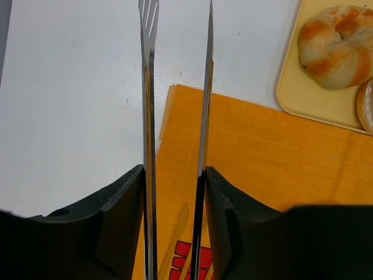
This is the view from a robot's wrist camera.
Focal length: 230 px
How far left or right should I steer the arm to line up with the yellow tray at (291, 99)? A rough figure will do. 6 in to the right
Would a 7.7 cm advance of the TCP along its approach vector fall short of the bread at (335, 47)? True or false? true
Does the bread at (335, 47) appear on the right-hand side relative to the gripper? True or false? true
